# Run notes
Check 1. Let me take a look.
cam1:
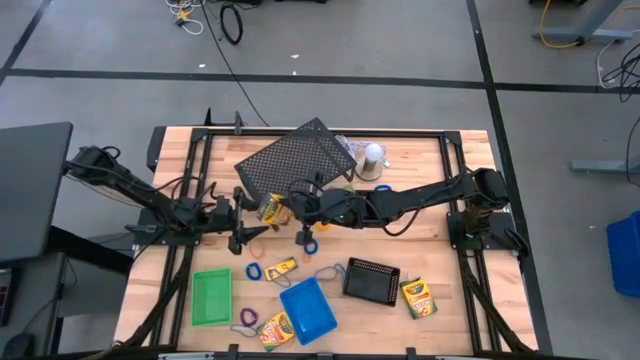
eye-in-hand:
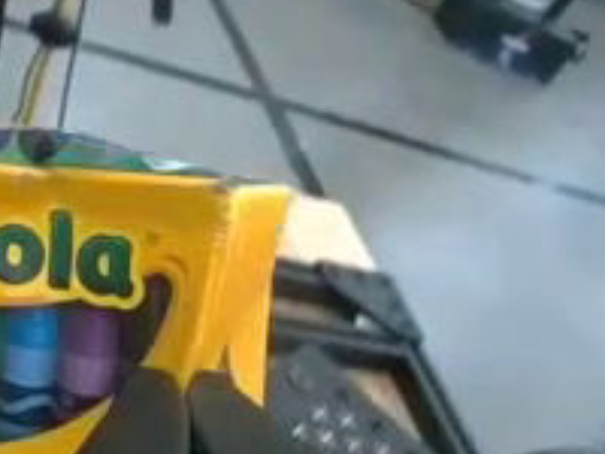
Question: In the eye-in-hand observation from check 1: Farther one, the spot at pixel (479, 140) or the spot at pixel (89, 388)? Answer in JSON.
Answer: {"value": "spot at pixel (479, 140)"}

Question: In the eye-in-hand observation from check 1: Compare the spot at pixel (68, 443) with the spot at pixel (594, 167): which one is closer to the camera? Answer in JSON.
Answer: {"value": "spot at pixel (68, 443)"}

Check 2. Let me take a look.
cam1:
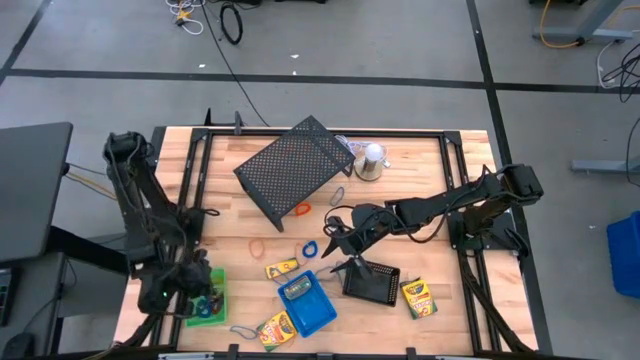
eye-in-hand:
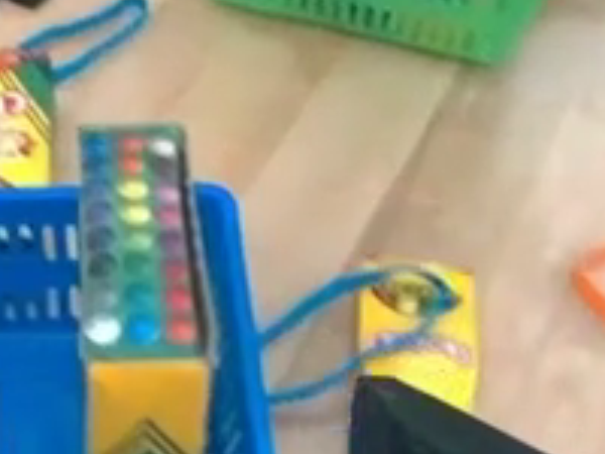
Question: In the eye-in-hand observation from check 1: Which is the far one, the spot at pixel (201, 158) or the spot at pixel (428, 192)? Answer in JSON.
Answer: {"value": "spot at pixel (428, 192)"}

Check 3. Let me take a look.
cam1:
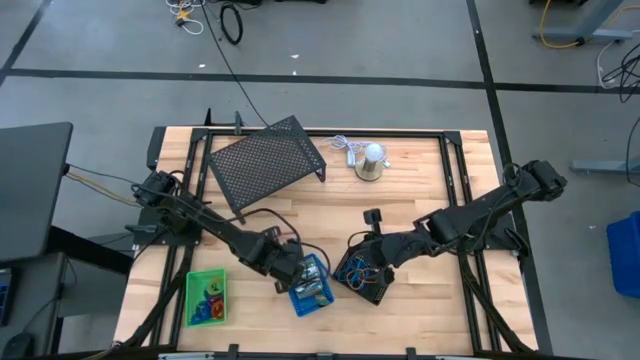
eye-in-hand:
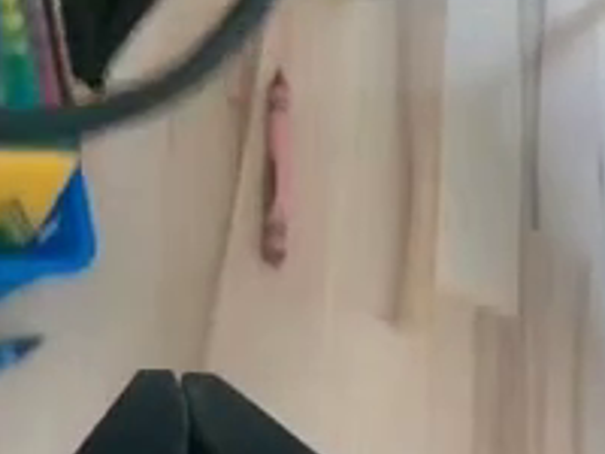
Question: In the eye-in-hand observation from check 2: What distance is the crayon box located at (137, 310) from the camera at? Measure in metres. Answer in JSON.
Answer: {"value_m": 0.21}

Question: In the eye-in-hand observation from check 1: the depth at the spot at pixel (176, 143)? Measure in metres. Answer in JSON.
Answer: {"value_m": 2.56}

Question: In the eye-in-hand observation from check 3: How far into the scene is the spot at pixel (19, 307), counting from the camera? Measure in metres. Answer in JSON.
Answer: {"value_m": 0.32}

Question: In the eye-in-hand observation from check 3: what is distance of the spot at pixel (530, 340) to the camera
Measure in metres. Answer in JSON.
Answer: {"value_m": 0.44}

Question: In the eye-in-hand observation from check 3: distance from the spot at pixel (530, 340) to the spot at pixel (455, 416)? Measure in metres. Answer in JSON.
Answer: {"value_m": 0.06}

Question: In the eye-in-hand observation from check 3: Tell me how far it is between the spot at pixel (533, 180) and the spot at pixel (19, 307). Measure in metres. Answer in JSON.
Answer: {"value_m": 0.26}

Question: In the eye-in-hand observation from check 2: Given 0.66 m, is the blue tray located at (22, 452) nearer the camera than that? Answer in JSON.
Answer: {"value": true}

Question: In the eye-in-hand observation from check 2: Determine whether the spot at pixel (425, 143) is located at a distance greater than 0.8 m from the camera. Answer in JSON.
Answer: {"value": false}

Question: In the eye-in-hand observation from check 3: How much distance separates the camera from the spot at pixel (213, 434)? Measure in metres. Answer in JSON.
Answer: {"value_m": 0.09}

